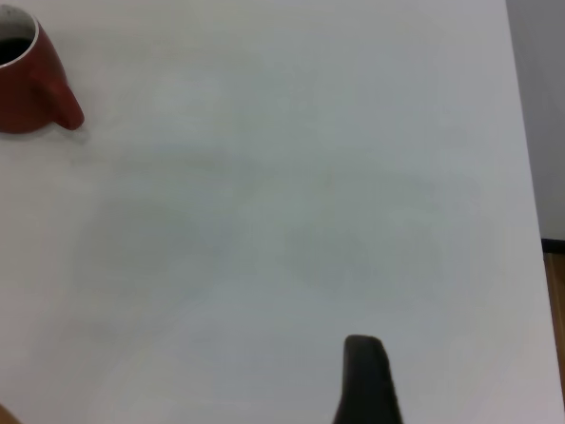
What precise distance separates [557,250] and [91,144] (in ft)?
4.519

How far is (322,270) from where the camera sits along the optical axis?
519 millimetres

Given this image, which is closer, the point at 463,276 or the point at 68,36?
the point at 463,276

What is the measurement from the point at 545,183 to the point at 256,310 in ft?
3.304

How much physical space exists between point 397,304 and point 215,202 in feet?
0.622

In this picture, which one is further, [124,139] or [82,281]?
[124,139]

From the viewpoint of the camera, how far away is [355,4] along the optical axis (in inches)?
26.65

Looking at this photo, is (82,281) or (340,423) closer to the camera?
(340,423)

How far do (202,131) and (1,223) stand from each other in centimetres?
20.3

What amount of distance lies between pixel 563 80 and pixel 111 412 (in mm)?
905

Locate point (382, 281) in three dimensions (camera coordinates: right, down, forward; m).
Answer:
(0.090, 0.063, 0.520)

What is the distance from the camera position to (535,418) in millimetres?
478

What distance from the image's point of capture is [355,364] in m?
0.110

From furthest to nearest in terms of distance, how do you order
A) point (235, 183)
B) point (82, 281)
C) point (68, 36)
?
point (68, 36) > point (235, 183) > point (82, 281)

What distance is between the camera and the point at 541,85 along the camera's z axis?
3.330 feet

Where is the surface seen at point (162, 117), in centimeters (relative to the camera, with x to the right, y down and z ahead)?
(-12.1, -9.5, 58.0)

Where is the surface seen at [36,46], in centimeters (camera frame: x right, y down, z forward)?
(-21.2, -14.3, 50.0)

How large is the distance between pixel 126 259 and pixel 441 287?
0.925 ft

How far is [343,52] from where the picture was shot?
2.103 ft

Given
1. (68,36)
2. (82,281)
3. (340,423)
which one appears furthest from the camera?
(68,36)

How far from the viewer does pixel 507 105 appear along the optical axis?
62.8 centimetres

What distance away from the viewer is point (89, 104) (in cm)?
58.0

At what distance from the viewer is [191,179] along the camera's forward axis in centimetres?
55.1
